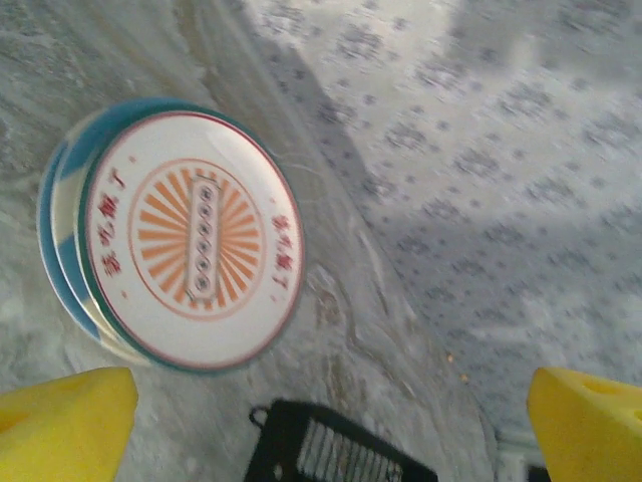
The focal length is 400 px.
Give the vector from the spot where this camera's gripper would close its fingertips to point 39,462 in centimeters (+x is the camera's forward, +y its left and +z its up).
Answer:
(-2.8, 4.9, -0.2)

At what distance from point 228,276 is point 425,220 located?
1.043 feet

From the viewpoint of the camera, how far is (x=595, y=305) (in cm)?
54.4

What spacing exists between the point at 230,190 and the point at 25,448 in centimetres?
28.9

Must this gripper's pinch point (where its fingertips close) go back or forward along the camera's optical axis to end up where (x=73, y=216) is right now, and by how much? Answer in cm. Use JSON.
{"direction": "forward", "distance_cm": 12.8}

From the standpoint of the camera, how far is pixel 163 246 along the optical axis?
0.915 ft

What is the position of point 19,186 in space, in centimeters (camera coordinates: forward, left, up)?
(24.3, 19.1, 3.5)

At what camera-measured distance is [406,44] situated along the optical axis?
38.8 cm

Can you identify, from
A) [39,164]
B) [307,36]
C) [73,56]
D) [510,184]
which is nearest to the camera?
[39,164]

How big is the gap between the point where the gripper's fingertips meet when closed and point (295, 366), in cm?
33.9

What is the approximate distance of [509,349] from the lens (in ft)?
2.269

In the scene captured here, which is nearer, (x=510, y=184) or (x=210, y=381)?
(x=210, y=381)

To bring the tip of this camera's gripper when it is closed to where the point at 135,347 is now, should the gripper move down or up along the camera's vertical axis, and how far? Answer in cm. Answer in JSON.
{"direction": "down", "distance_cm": 2.9}

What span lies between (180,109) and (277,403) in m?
0.257

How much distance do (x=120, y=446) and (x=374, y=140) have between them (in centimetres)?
44.1

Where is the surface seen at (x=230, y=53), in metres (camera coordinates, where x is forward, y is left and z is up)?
(0.396, 0.097, 0.190)

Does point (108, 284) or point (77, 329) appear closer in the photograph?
point (108, 284)

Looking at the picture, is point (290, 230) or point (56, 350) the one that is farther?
point (290, 230)

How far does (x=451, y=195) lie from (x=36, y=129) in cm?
42.6

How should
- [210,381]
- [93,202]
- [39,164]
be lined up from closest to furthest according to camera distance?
[93,202] < [39,164] < [210,381]

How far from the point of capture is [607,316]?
54.9 centimetres

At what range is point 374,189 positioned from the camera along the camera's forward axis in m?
0.538

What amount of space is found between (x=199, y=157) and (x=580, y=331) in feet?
1.960

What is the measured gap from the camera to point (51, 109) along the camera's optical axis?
262mm

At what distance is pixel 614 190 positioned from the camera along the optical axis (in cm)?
41.5

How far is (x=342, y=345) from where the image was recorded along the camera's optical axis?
19.05 inches

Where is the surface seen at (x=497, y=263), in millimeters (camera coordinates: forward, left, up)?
(554, -242, -31)
